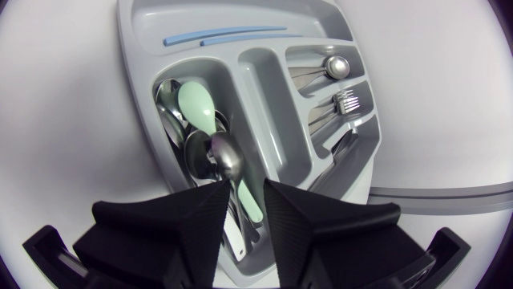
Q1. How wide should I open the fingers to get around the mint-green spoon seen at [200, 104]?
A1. 2.5cm.

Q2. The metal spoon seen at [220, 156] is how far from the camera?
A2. 13.2cm.

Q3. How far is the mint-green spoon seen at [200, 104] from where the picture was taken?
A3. 13.0cm.

